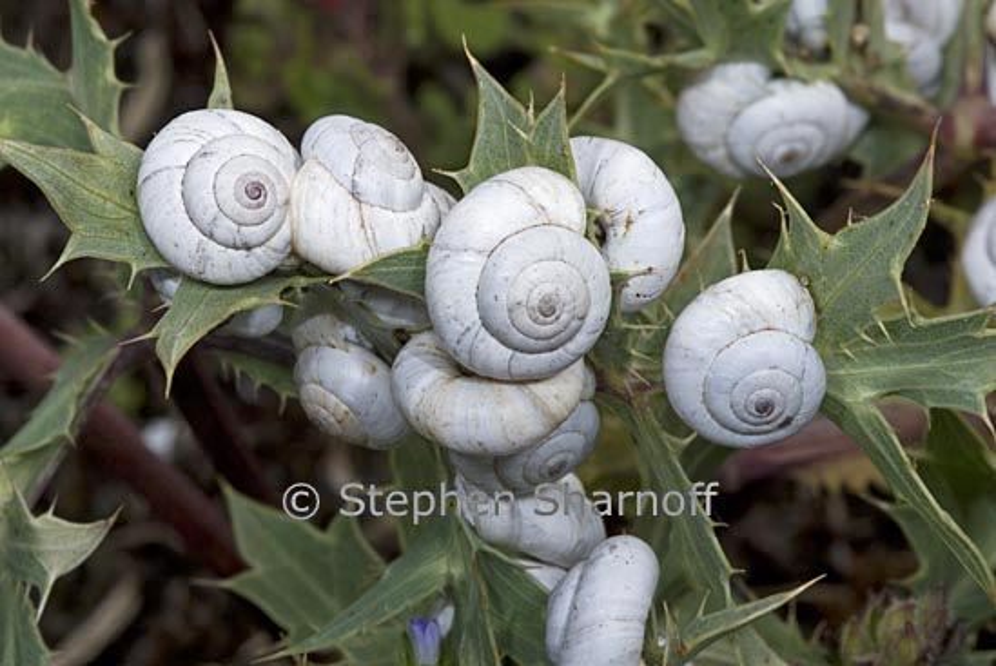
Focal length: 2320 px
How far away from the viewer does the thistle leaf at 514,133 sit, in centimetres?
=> approx. 19.7 cm
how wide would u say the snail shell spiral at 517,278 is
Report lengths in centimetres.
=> approx. 1.5 cm
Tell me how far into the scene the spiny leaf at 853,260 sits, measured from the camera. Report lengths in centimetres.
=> approx. 20.3 cm
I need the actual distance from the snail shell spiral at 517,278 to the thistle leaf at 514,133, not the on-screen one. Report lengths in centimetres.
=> approx. 1.8 cm
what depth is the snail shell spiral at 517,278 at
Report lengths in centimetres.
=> approx. 18.4 cm
